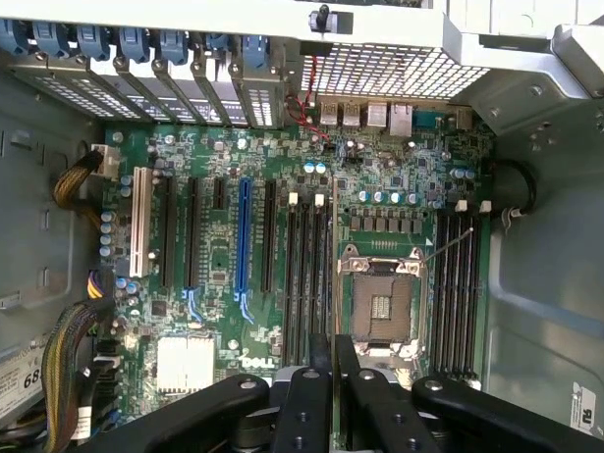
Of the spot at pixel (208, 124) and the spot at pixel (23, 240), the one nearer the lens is the spot at pixel (23, 240).
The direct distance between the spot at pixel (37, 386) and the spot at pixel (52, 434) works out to 0.035 metres.
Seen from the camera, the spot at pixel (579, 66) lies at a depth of 0.184 metres.
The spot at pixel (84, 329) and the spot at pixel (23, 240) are 0.065 metres apart.
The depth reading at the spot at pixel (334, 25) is 0.169 metres.
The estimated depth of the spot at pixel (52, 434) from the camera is 0.236 metres.
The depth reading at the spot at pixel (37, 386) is 0.252 metres.
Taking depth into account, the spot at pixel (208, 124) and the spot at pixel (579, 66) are 0.244 metres apart.
